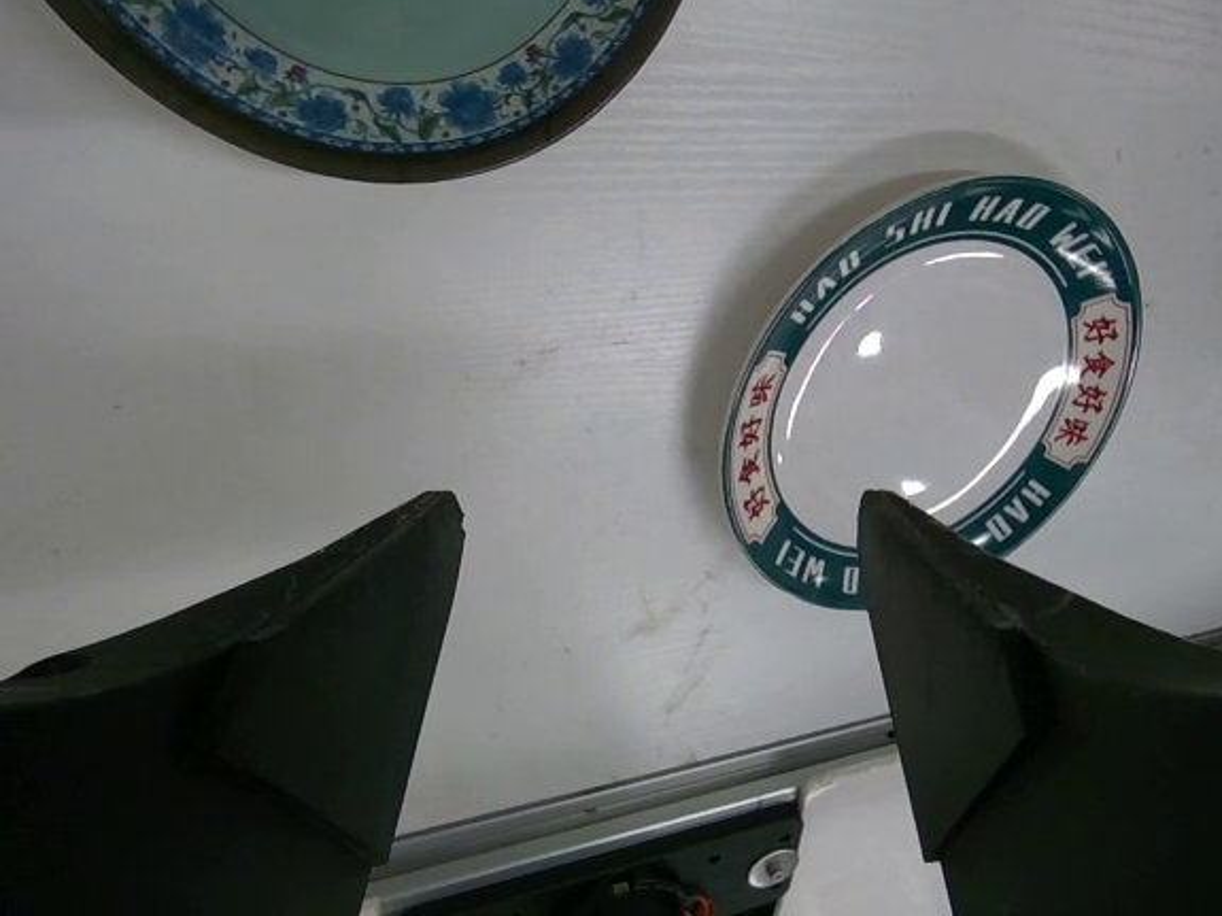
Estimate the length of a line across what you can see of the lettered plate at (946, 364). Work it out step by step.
Real size ~ 17.5 cm
Edges: (756, 567), (1106, 217)
Apparent size = sqrt((1106 - 756)**2 + (567 - 217)**2) = 495 px
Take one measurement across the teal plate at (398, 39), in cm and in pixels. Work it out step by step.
Real size ~ 12.2 cm
Edges: (83, 38), (657, 38)
Apparent size = 657 - 83 = 574 px
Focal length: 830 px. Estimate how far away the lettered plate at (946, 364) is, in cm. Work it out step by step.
Distance from the camera = focal length * real size / apparent size = 830 * 17.5 / 495 = 29.3 cm
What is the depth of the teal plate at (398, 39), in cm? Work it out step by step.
Distance from the camera = focal length * real size / apparent size = 830 * 12.2 / 574 = 17.6 cm
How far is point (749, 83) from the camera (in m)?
0.240
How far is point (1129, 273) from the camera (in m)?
0.305
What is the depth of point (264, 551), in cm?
25.6
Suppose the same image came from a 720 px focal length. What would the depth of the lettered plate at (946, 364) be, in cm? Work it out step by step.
Distance from the camera = focal length * real size / apparent size = 720 * 17.5 / 495 = 25.5 cm
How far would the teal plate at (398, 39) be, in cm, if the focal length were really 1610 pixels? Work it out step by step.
Distance from the camera = focal length * real size / apparent size = 1610 * 12.2 / 574 = 34.2 cm
